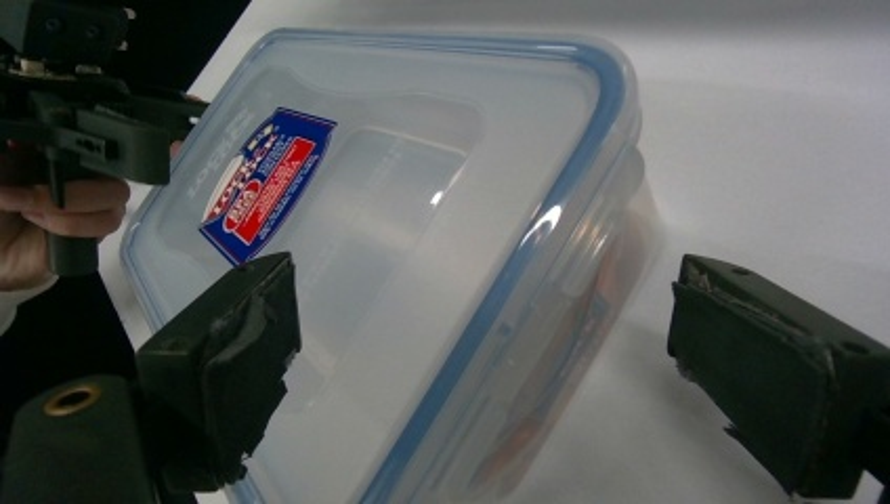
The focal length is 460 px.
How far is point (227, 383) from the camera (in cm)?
6.5
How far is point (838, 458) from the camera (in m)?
0.06
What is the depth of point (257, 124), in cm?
16.7
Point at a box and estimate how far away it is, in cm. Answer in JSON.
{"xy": [362, 169], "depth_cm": 12.1}
